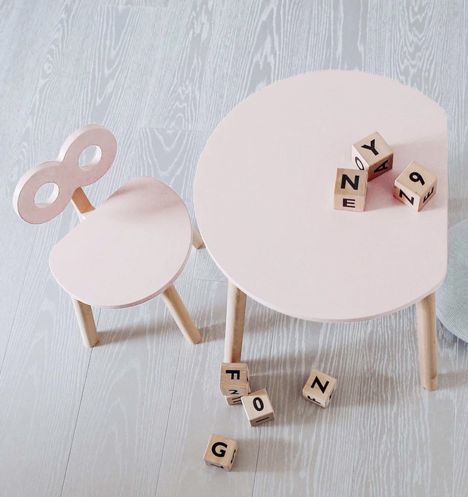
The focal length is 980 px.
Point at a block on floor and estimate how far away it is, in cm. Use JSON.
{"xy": [221, 452], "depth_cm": 203.1}
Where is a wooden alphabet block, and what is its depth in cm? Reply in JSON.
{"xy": [415, 186], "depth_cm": 175.7}
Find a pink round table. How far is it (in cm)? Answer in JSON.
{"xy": [300, 212], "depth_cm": 182.4}
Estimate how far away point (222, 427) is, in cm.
209.3
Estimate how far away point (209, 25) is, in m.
2.655
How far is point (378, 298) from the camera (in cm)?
173.1
